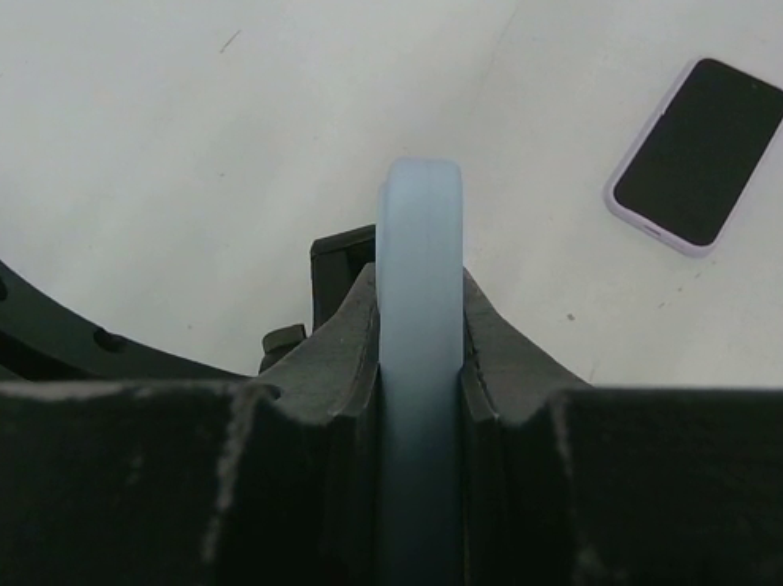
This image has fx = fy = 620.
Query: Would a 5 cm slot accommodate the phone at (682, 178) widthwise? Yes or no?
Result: No.
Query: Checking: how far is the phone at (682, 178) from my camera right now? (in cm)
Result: Around 40.5 cm.
